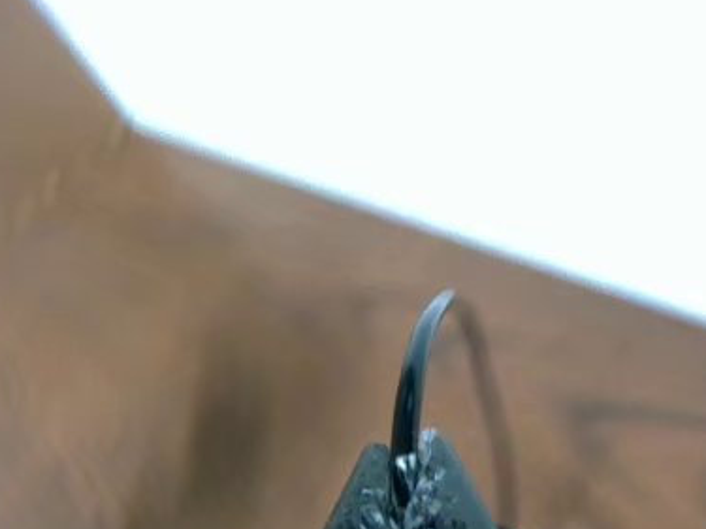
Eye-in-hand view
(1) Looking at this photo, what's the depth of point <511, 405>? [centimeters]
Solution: 40.7 centimeters
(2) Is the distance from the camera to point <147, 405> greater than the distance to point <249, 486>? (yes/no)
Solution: Yes
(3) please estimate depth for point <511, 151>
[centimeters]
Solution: 40.0 centimeters
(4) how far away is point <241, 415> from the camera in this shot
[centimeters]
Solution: 49.1 centimeters
